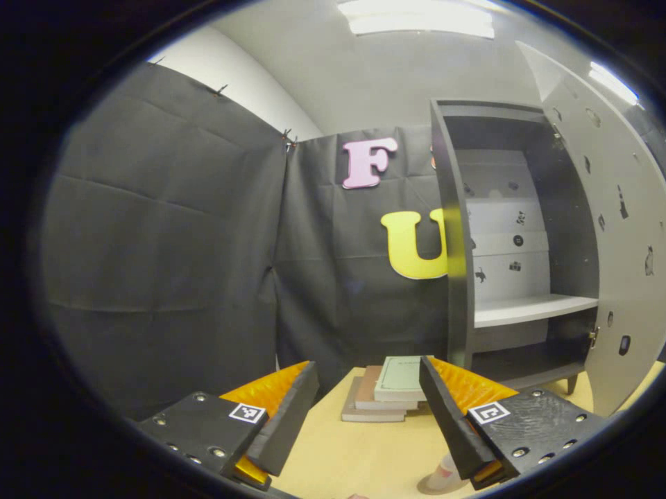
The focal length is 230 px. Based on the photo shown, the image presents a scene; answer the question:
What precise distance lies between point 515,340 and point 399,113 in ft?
8.814

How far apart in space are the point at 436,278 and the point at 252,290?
78.3 centimetres

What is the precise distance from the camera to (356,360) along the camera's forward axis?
895 millimetres

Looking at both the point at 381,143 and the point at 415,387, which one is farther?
the point at 381,143

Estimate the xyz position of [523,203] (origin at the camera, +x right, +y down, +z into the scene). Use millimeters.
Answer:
(675, -198, 563)

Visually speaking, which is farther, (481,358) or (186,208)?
(186,208)

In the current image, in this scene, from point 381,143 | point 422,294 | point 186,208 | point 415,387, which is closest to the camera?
point 415,387

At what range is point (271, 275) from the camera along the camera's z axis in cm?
103.5

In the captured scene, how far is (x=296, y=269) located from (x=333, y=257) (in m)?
0.188

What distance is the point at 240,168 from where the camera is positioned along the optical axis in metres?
0.920

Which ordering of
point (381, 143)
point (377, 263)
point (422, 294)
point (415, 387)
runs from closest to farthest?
1. point (415, 387)
2. point (422, 294)
3. point (377, 263)
4. point (381, 143)

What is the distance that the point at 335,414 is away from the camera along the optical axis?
19.33 inches

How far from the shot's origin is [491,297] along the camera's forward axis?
575mm

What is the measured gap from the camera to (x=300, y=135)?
2.020 meters

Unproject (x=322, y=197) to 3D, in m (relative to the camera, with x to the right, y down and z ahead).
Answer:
(-0.055, -0.295, 1.078)

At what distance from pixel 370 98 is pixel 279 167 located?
165.5 centimetres

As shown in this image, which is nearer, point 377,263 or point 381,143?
point 377,263

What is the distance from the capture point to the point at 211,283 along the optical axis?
738 mm

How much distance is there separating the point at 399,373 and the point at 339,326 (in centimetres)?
41.3

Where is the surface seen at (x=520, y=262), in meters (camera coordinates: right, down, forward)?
(0.623, 0.048, 0.545)

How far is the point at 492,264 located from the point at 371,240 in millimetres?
513

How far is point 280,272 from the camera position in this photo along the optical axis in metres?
1.055

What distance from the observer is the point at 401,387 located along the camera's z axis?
18.61 inches
